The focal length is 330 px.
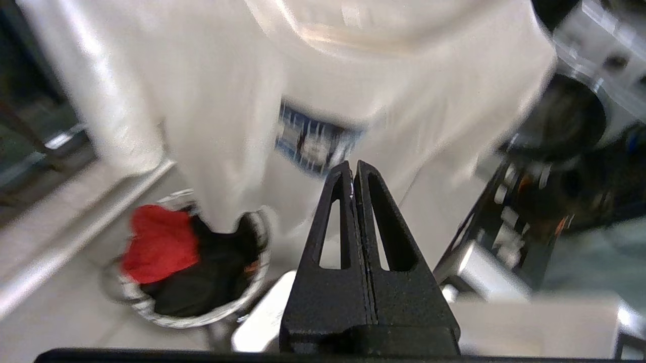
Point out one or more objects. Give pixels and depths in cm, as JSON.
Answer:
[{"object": "laundry basket", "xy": [186, 312], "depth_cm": 82.5}]

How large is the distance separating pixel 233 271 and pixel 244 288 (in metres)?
0.053

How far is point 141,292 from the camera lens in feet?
2.660

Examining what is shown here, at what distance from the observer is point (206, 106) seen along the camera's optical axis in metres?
0.418

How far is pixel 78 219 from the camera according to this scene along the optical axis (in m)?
0.951

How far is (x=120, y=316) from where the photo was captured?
0.925m

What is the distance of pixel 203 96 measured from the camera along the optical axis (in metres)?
0.405

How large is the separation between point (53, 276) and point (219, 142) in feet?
2.831

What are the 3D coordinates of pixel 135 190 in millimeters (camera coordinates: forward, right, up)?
(1083, -615, -17)

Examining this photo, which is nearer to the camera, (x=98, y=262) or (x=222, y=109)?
(x=222, y=109)

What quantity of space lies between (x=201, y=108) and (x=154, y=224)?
0.548 metres

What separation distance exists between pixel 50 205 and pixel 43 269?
0.204m

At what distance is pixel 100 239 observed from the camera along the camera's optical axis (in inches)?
40.08

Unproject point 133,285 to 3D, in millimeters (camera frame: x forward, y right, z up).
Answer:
(814, -467, -248)

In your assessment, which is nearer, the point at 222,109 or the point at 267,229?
the point at 222,109

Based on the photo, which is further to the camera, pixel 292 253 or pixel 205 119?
pixel 292 253

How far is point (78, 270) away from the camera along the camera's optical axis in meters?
0.965

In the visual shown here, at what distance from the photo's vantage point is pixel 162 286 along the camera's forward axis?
2.695 feet
